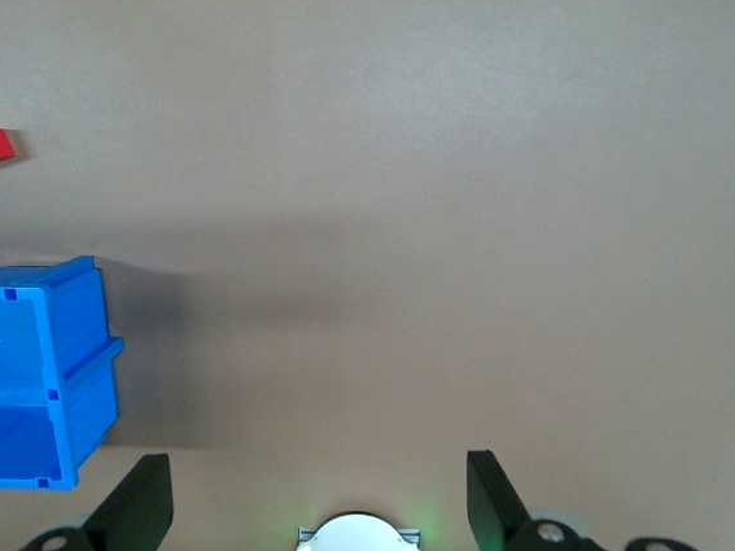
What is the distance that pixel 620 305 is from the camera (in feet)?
2.131

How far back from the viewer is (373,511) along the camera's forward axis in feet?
2.428

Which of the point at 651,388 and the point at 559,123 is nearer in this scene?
the point at 559,123

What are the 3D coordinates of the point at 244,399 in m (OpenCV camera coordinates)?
(-0.174, 0.175, 0.700)

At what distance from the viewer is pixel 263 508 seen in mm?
745

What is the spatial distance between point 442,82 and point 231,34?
0.254 meters

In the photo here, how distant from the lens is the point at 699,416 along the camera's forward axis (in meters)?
0.686

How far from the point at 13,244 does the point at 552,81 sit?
0.716m

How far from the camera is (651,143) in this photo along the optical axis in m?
0.599

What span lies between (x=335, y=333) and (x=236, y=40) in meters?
0.381

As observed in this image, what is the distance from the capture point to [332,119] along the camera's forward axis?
602 millimetres

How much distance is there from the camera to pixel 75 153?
2.035 ft

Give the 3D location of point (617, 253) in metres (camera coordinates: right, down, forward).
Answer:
(0.312, -0.027, 0.633)

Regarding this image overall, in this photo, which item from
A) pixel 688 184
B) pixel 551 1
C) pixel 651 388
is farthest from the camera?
pixel 651 388

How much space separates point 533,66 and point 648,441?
1.716 ft

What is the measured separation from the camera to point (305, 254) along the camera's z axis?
64.5 centimetres

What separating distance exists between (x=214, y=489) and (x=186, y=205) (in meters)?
0.423

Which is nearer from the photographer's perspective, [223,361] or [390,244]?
[390,244]

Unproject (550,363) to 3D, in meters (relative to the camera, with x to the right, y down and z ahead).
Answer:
(0.243, 0.118, 0.673)

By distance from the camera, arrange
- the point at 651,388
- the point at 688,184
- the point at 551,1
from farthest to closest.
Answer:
the point at 651,388
the point at 688,184
the point at 551,1

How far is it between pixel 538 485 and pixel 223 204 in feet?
1.924

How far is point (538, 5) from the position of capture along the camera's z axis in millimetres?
565
